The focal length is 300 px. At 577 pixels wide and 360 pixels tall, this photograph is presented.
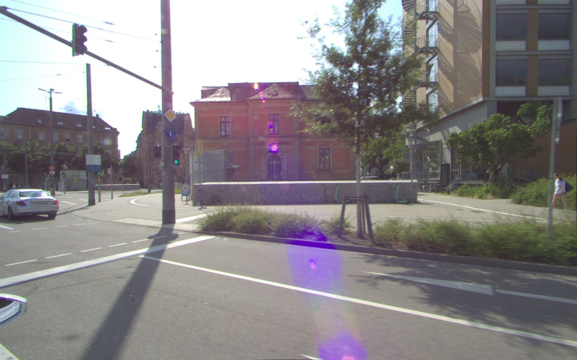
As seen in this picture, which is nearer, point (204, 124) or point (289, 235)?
point (289, 235)

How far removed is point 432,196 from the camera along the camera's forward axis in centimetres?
2493

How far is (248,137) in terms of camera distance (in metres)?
35.8

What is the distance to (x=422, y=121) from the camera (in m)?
6.85

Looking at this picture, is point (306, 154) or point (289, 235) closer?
point (289, 235)

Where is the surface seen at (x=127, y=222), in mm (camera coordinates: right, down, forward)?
(-7070, 1559, 12964)

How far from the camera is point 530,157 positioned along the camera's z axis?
19779mm

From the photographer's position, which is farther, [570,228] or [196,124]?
[196,124]

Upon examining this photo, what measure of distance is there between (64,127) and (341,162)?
252ft

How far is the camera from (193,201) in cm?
1999

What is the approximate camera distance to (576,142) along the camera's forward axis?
20.6 metres

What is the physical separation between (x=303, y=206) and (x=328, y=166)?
25338 millimetres

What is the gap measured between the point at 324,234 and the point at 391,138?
3147mm

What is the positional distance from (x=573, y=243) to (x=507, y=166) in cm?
2569

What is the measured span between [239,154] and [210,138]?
4010 mm

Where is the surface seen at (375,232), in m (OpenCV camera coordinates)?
(2.31, 1.20, 7.87)

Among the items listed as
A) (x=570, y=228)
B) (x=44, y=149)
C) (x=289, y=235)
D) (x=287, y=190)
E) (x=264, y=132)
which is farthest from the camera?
(x=44, y=149)

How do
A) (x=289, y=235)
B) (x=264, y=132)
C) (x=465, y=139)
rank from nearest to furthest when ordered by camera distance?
1. (x=289, y=235)
2. (x=465, y=139)
3. (x=264, y=132)

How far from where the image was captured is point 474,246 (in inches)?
245

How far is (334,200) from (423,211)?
222 inches

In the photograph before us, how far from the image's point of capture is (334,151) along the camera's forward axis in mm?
36364

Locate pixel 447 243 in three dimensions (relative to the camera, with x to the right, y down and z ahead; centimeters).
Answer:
(342, 121, 635)

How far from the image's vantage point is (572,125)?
68.1 feet
